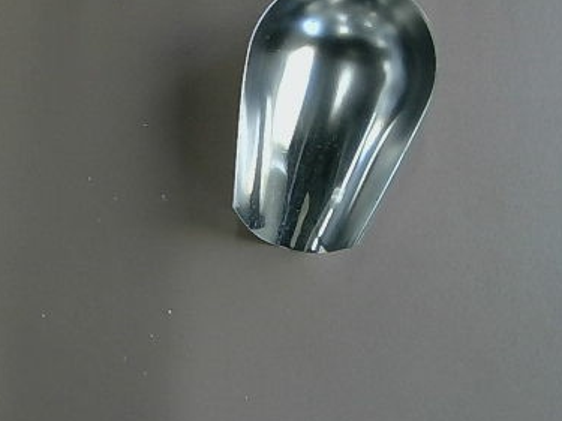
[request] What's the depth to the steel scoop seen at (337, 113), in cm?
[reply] About 37.2 cm.
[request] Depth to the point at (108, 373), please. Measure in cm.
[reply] About 38.0 cm.
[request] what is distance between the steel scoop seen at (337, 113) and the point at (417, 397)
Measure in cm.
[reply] About 15.8 cm.
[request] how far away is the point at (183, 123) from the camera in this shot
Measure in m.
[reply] About 0.388 m.
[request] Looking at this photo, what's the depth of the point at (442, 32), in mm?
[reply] About 393 mm.
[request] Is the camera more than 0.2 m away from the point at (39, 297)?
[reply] Yes.
